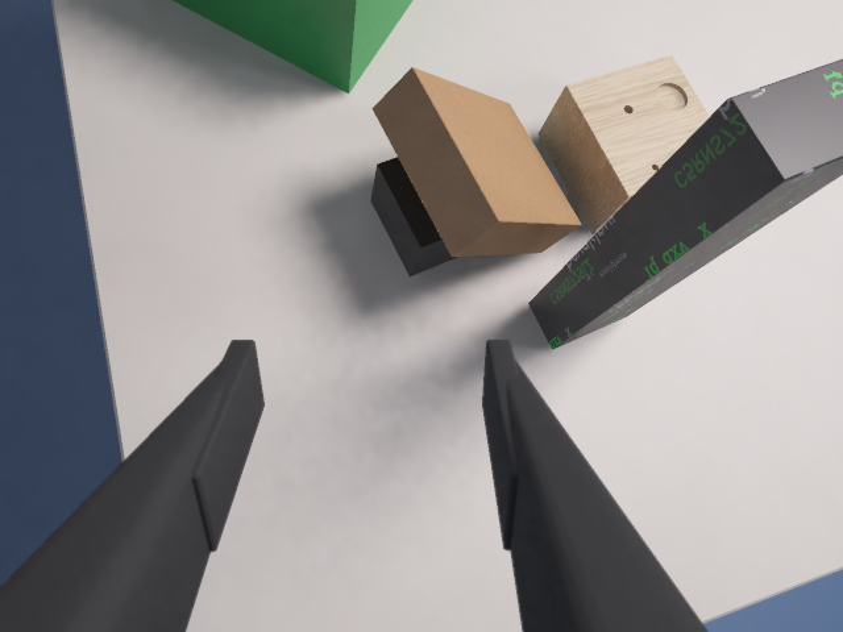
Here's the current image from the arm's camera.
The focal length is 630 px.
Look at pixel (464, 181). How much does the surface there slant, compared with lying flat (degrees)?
50 deg
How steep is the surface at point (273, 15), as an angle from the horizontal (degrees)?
90 deg
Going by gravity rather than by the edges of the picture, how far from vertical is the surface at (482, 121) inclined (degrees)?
50 deg
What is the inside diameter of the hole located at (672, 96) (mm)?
22 mm
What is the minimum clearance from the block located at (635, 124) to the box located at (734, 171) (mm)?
29 mm
